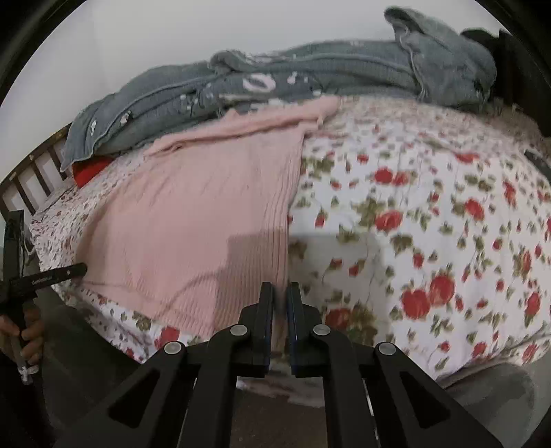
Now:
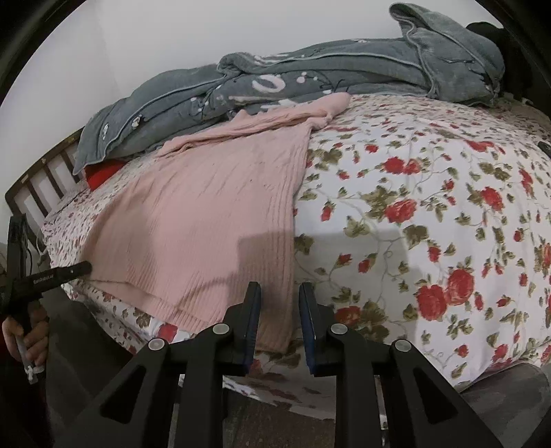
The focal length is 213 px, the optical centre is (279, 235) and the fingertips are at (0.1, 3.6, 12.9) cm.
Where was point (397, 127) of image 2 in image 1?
[387, 137]
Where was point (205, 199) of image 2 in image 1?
[201, 206]
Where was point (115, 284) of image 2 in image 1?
[110, 286]
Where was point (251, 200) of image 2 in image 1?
[248, 208]
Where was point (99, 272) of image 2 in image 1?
[93, 274]
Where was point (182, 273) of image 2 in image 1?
[181, 279]
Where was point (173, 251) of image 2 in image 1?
[171, 257]
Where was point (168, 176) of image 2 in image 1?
[162, 178]
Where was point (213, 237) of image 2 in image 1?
[211, 244]
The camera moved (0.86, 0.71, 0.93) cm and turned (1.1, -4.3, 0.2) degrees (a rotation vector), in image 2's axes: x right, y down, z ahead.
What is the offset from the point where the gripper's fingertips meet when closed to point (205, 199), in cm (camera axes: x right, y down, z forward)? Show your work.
In image 1: (201, 206)
Lens distortion: small
Without the rotation = (201, 206) rotated by (-1.1, 4.3, -0.2) degrees = (219, 211)
Disparity in x = 219 - 205 = 14 px
Pixels from centre = 219 - 279 = -60 px
Depth = (focal length · move right - pixels from centre · move ahead) / disparity = (213 · 0.86 - (-60) · 0.93) / 14 = (183.18 - (-55.8)) / 14 = 238.98 / 14 = 17.1 cm
Right of the camera ≈ -6.3 cm
Down from the camera ≈ -3.1 cm
From the fingertips = (right, down, depth) - fingertips = (-6.3, -3.1, 17.1) - (0.1, 3.6, 12.9) = (-6.4, -6.7, 4.2) cm
Between the fingers? no
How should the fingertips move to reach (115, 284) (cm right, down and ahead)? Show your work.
In image 1: (110, 286)
Lens distortion: too large to triangulate
Depth ≈ 17.2 cm
Right of the camera ≈ -17.5 cm
Down from the camera ≈ 5.2 cm
From the fingertips = (right, down, depth) - fingertips = (-17.5, 5.2, 17.2) - (0.1, 3.6, 12.9) = (-17.6, 1.6, 4.3) cm
Between the fingers? no
